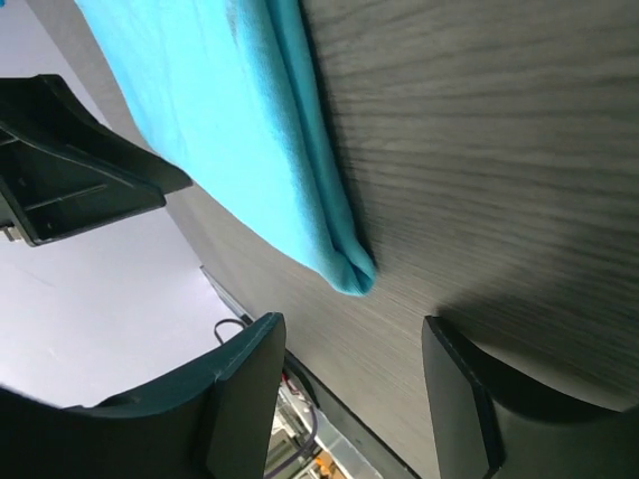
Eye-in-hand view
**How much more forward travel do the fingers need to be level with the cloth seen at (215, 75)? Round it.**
2 inches or so.

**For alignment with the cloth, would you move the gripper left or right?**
Left.

